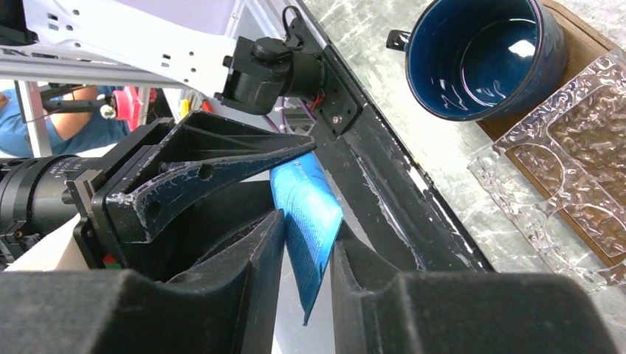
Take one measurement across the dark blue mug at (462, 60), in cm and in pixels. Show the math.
Actual size ~ 10.8 cm
Endpoints: (406, 60), (566, 60)
Size in pixels = 566 - 406 = 160 px
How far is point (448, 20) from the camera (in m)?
0.237
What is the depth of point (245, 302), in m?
0.071
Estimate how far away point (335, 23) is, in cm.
44.6
